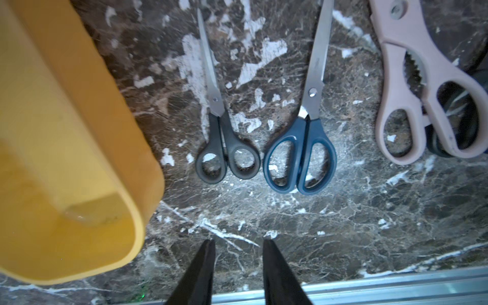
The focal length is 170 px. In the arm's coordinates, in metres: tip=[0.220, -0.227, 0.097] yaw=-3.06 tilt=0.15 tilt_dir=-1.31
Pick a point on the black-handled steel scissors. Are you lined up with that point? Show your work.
Black-handled steel scissors: at (219, 120)
Going straight down, the gripper lands at: (241, 177)
Error right in the picture ≈ -0.021 m
Error up in the picture ≈ 0.054 m
Picture right, in the arm's axes = (cos(yaw), sin(yaw)) = (cos(-3.06), sin(-3.06)) = (-0.997, -0.082)
Picture up, in the arm's axes = (-sin(yaw), cos(yaw)) = (0.082, -0.997)
Move = error right × picture right + error up × picture up = -0.021 × (-0.997, -0.082) + 0.054 × (0.082, -0.997) = (0.025, -0.052) m
New position = tip + move = (0.220, -0.227) + (0.025, -0.052) = (0.245, -0.279) m
Distance to move = √(0.025² + (-0.052)²) = 0.058 m
Lined up (within 0.02 m)? 0.058 ≥ 0.02, so no
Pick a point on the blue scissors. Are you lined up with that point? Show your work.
Blue scissors: at (305, 134)
Going straight down, the gripper lands at: (241, 177)
Error right in the picture ≈ 0.058 m
Error up in the picture ≈ 0.042 m
Picture right, in the arm's axes = (cos(yaw), sin(yaw)) = (cos(-3.06), sin(-3.06)) = (-0.997, -0.082)
Picture up, in the arm's axes = (-sin(yaw), cos(yaw)) = (0.082, -0.997)
Move = error right × picture right + error up × picture up = 0.058 × (-0.997, -0.082) + 0.042 × (0.082, -0.997) = (-0.054, -0.047) m
New position = tip + move = (0.220, -0.227) + (-0.054, -0.047) = (0.166, -0.274) m
Distance to move = √((-0.054)² + (-0.047)²) = 0.072 m
Lined up (within 0.02 m)? 0.072 ≥ 0.02, so no
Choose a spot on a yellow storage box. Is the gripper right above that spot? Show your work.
Yellow storage box: at (82, 180)
Going straight down, the gripper lands at: (241, 177)
Error right in the picture ≈ -0.181 m
Error up in the picture ≈ -0.013 m
Picture right, in the arm's axes = (cos(yaw), sin(yaw)) = (cos(-3.06), sin(-3.06)) = (-0.997, -0.082)
Picture up, in the arm's axes = (-sin(yaw), cos(yaw)) = (0.082, -0.997)
Move = error right × picture right + error up × picture up = -0.181 × (-0.997, -0.082) + (-0.013) × (0.082, -0.997) = (0.179, 0.028) m
New position = tip + move = (0.220, -0.227) + (0.179, 0.028) = (0.399, -0.199) m
Distance to move = √(0.179² + 0.028²) = 0.181 m
Lined up (within 0.02 m)? 0.181 ≥ 0.02, so no
